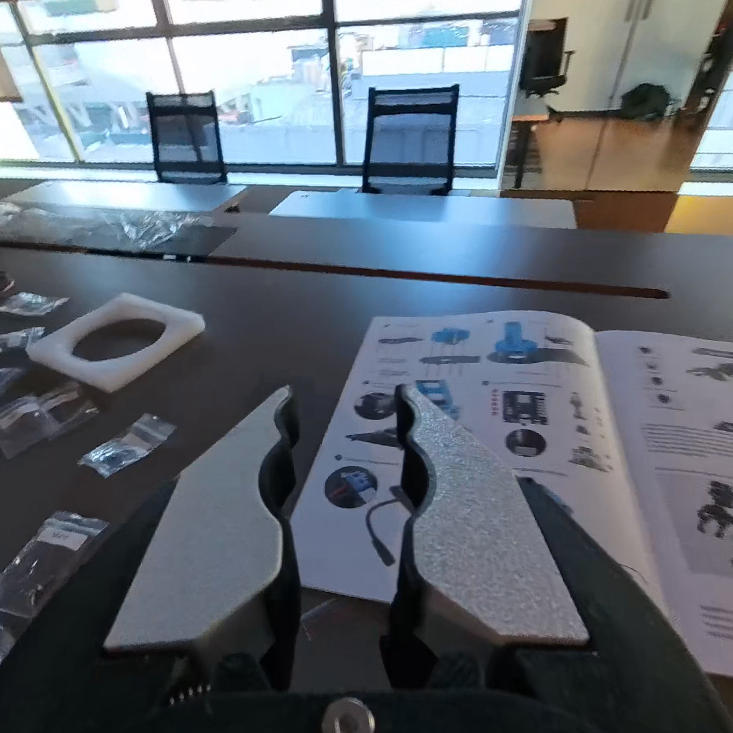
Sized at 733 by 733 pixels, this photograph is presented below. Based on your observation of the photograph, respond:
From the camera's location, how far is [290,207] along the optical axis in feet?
6.518

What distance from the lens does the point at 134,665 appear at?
54 mm

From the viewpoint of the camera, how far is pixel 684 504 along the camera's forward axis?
0.830ft

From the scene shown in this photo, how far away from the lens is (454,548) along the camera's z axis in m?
0.074

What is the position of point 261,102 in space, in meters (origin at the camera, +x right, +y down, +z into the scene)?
(-0.797, -1.893, 3.531)

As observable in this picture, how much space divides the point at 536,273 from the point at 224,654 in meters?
0.518

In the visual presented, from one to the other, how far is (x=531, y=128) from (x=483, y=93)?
728mm

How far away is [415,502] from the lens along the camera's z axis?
10.5 cm

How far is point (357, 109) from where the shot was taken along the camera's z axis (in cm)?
339.8

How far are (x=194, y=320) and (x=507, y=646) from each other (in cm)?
42.7

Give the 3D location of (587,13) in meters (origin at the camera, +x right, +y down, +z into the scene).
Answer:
(1.026, -1.603, 2.328)

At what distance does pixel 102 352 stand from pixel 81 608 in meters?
0.415

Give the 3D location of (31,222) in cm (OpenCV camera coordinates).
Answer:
(-53.0, -21.5, 70.8)

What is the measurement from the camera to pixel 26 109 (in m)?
3.987

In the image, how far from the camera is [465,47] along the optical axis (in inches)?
120.58

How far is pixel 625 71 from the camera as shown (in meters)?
2.403

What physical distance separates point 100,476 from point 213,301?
248mm
